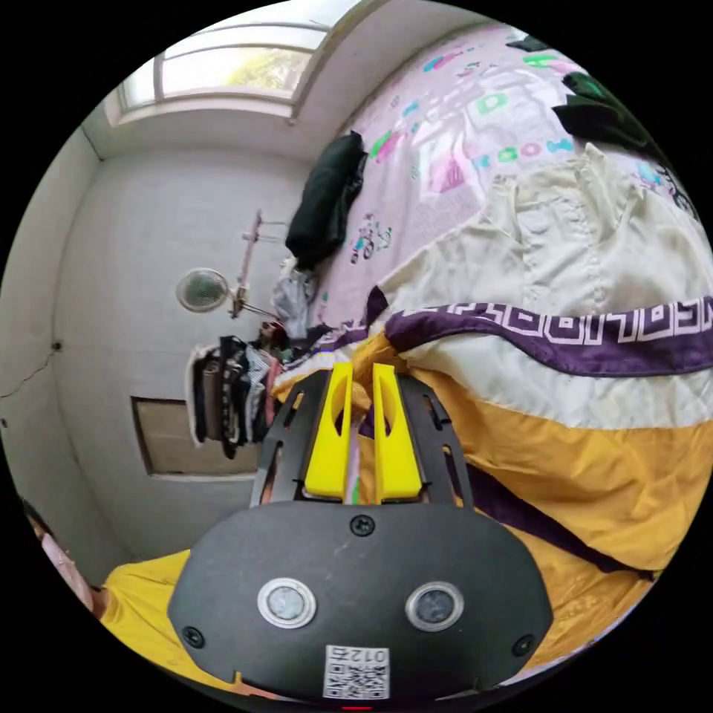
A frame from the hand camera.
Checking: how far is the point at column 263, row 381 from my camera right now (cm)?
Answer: 75.4 cm
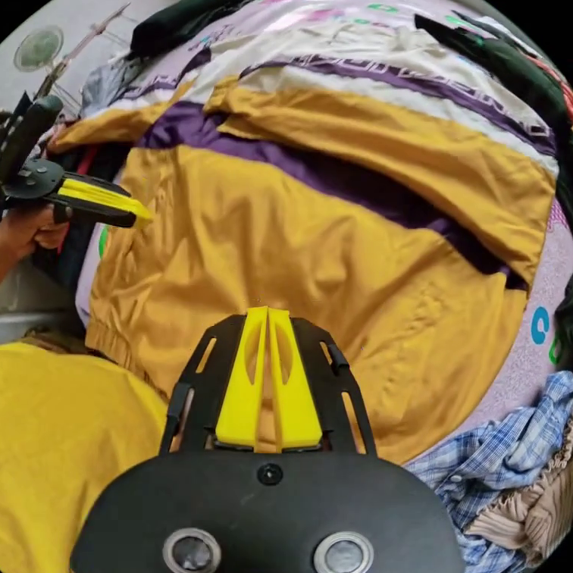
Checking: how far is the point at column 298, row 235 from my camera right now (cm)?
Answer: 20.4 cm
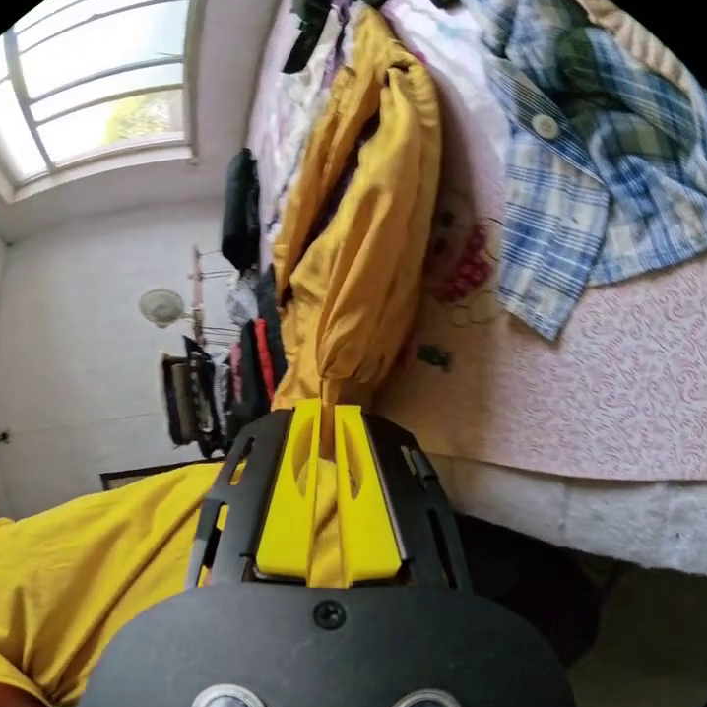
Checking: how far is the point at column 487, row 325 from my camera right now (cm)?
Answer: 18.4 cm
